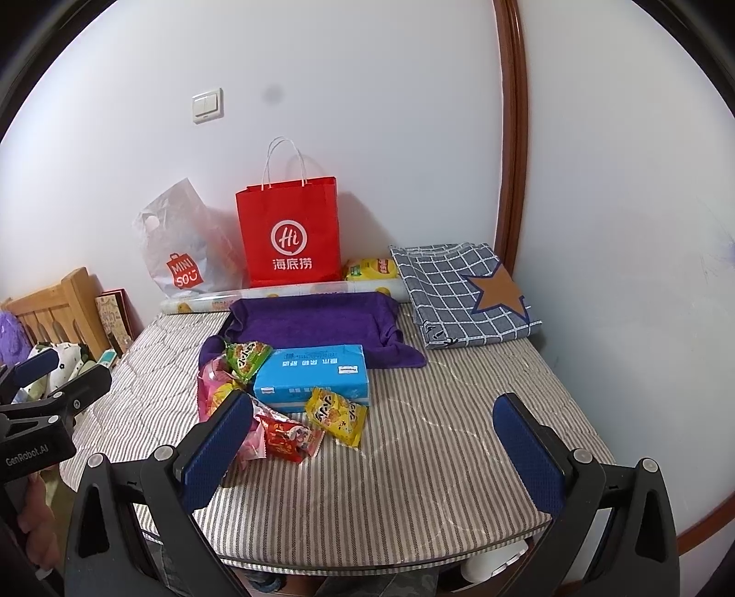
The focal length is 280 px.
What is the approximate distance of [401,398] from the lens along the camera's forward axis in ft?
1.330

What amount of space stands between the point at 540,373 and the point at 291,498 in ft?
1.452

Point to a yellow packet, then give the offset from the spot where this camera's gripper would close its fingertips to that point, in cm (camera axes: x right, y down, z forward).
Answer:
(338, 416), offset (-4.4, 9.3, 20.4)

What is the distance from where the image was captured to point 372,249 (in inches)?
29.81

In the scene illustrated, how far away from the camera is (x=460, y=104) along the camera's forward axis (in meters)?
0.558

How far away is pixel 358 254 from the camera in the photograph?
29.93 inches

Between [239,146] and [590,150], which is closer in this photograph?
[590,150]

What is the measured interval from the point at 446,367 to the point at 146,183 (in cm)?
92.0

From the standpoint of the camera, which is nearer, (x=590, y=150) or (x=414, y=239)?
(x=590, y=150)

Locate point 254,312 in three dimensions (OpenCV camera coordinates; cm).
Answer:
(-26.5, 0.0, 59.3)

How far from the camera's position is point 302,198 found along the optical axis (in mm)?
553

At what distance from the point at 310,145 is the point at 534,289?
0.678m

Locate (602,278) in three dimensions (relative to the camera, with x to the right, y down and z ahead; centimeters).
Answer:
(44.4, -6.6, 41.2)

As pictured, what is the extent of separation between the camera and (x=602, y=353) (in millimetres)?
420

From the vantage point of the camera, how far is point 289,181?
636 mm

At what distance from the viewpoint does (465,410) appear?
377mm

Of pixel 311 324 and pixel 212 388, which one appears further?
pixel 311 324

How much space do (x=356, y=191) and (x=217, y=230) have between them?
363 millimetres
